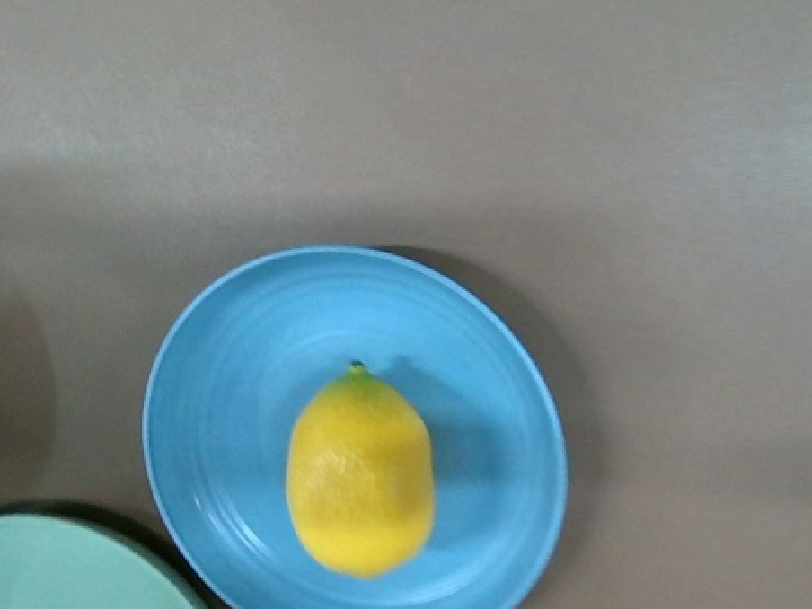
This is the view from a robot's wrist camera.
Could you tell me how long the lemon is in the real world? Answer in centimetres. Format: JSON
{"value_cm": 8.9}
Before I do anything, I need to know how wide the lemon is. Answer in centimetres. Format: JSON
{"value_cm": 5.9}
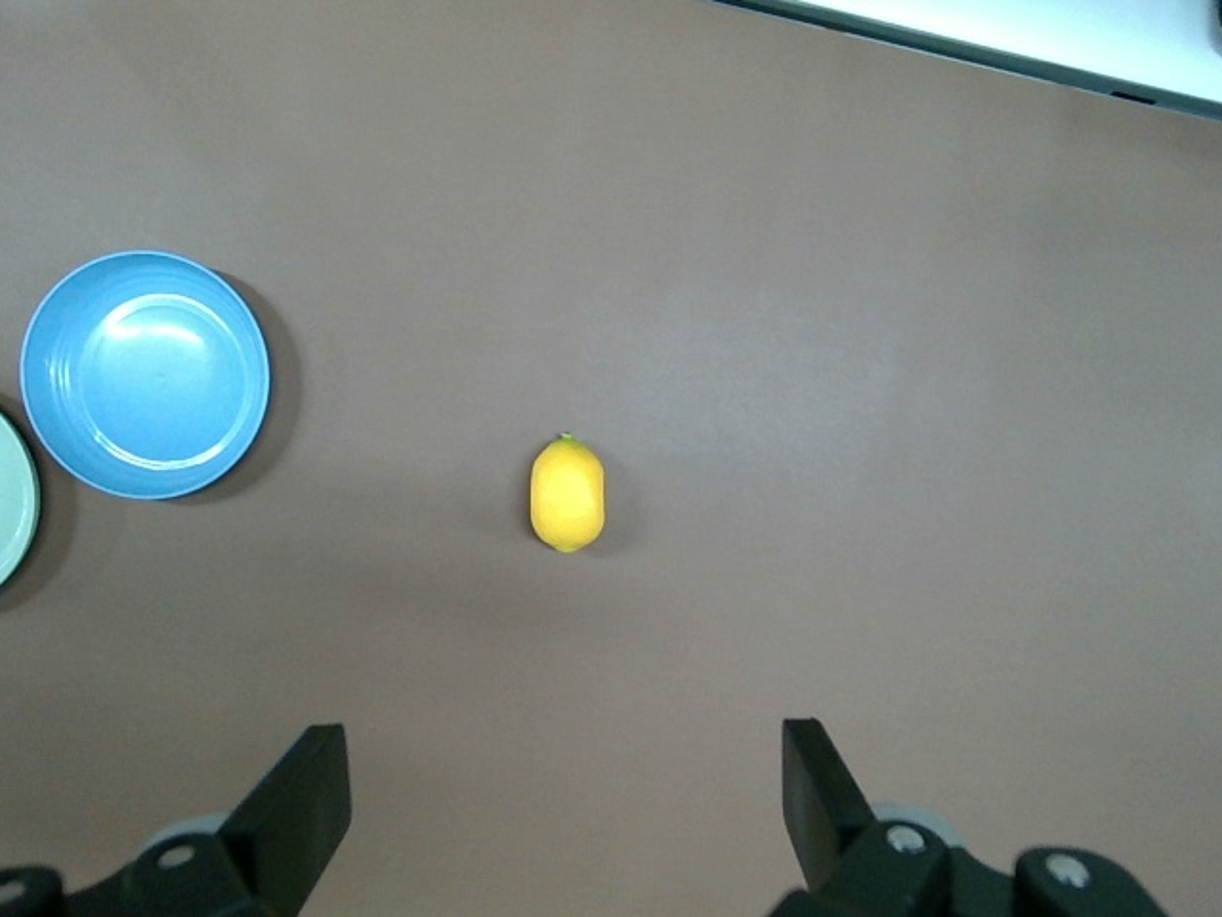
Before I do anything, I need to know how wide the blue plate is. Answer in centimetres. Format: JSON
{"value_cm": 19.9}
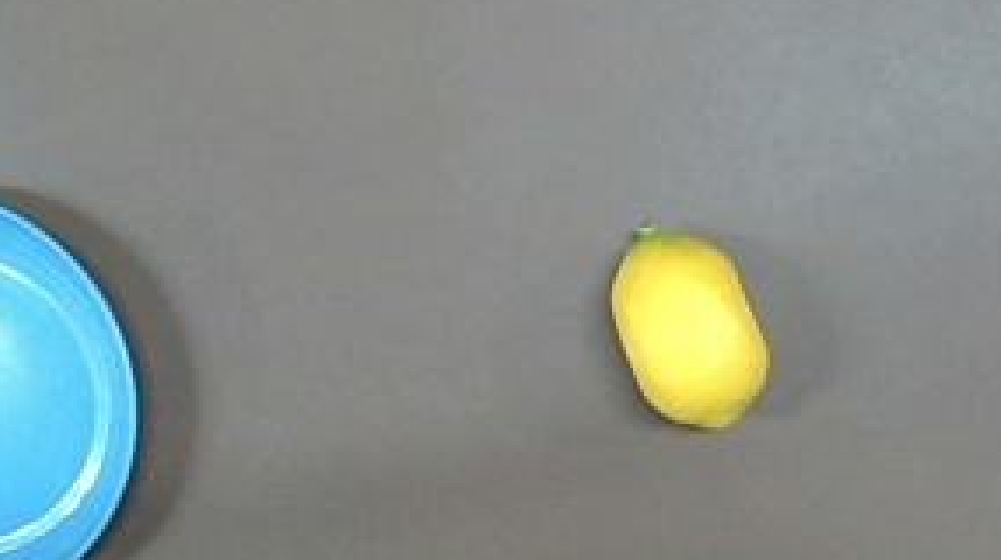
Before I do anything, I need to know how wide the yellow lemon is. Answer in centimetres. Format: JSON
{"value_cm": 5.7}
